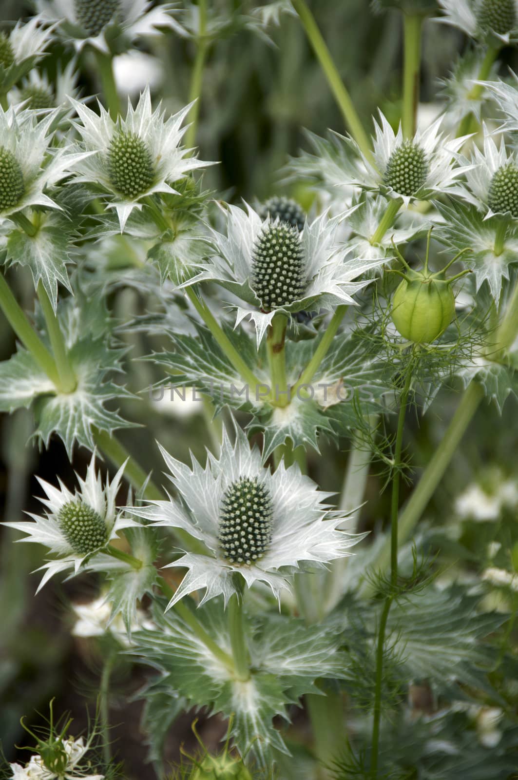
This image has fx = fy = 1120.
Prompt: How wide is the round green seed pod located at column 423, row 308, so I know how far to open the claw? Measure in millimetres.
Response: Roughly 24 mm.

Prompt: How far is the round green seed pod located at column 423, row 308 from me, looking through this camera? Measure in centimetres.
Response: Around 41.8 cm.

